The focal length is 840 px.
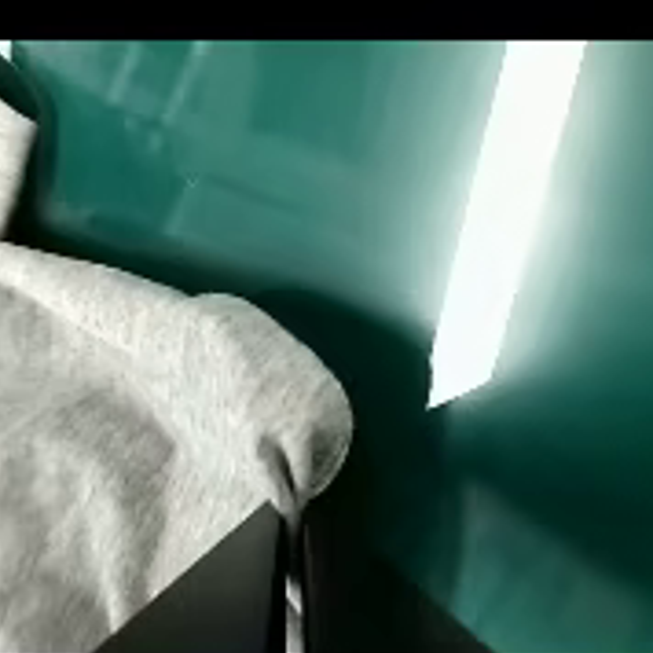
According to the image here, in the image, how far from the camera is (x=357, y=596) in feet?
0.39

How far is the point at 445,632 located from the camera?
0.351ft

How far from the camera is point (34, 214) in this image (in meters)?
0.20

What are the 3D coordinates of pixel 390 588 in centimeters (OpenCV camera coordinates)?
(0.9, 3.8, 12.0)

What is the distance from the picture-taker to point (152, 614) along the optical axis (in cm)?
11.0

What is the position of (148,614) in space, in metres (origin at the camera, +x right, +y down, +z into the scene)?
(-0.024, 0.039, 0.110)

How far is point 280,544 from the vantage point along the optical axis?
0.461ft

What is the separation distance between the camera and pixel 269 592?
4.83 inches

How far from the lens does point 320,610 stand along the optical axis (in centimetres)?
11.4

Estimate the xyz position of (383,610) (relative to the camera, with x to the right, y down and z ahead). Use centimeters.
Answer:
(0.8, 3.9, 11.3)

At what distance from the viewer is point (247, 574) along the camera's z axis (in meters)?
0.12

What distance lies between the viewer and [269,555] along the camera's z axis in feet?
0.44
